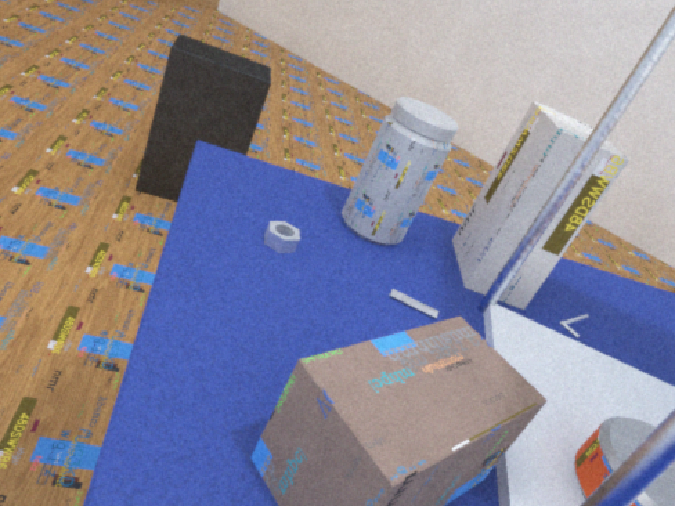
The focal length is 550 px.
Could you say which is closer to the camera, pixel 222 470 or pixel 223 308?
pixel 222 470

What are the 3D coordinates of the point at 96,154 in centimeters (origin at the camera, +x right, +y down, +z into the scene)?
(-73.4, -30.2, 167.8)

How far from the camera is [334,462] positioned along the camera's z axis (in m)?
0.235

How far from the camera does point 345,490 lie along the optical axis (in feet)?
0.760

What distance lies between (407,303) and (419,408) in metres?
0.204

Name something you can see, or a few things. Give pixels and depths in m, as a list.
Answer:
- jar (399, 170): 0.478 m
- box (389, 434): 0.231 m

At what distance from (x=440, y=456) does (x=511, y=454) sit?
0.132 m

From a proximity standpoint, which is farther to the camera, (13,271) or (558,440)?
(13,271)

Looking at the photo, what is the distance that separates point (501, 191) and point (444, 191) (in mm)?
2148

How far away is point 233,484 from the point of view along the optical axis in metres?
0.267

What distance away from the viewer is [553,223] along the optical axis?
0.481 meters

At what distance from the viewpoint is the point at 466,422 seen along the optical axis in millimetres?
256

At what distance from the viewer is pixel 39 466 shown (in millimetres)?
872

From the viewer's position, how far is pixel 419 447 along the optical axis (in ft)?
0.762

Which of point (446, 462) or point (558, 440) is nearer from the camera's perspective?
point (446, 462)

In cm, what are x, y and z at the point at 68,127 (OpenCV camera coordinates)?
(-85.1, -39.7, 174.2)

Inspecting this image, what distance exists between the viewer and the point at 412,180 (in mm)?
483

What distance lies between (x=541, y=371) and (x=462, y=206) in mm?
2176
